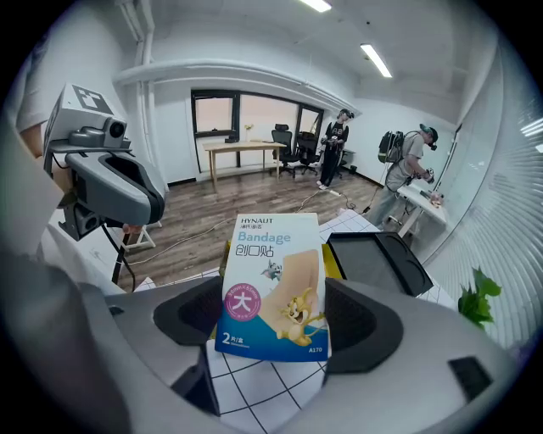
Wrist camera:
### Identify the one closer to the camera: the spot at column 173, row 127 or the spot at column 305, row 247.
the spot at column 305, row 247

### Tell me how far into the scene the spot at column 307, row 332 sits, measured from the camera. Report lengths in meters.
roughly 0.07 m

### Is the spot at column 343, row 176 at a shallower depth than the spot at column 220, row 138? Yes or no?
no

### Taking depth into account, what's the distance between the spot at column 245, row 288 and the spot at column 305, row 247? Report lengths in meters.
roughly 0.06 m

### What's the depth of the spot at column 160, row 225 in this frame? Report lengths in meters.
roughly 1.35 m

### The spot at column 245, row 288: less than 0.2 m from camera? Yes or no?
yes

